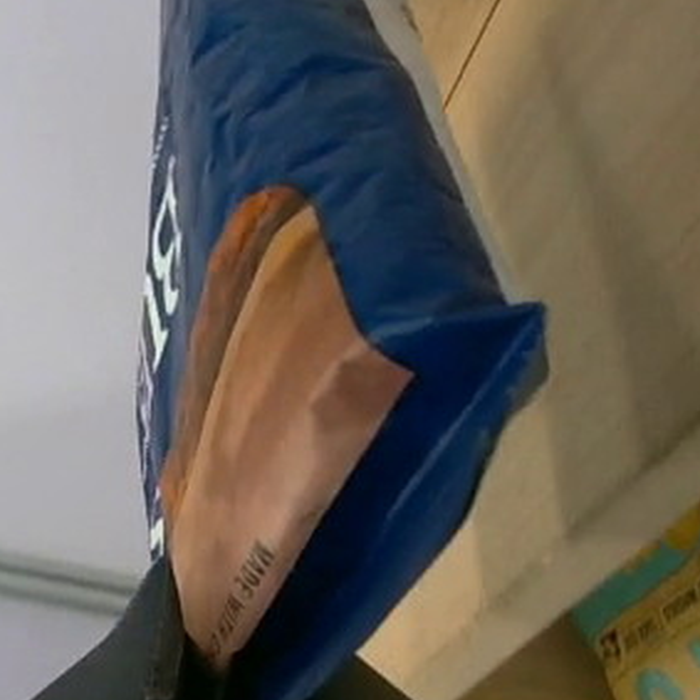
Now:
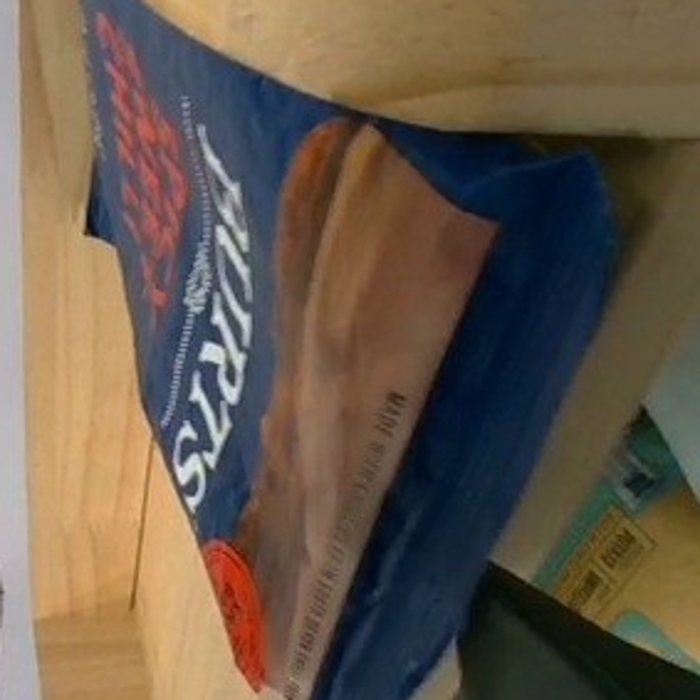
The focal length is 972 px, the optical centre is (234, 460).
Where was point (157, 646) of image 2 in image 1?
hidden
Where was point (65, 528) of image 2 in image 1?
hidden
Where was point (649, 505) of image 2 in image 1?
out of view
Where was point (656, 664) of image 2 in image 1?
on the gripper
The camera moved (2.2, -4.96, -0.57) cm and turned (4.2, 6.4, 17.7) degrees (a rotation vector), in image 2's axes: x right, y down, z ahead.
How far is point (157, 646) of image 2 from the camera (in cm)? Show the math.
Same point in image 1: hidden, so can't triangulate
Depth ~ 42.9 cm
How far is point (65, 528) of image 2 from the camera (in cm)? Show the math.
Same point in image 1: hidden, so can't triangulate
Depth ~ 43.0 cm
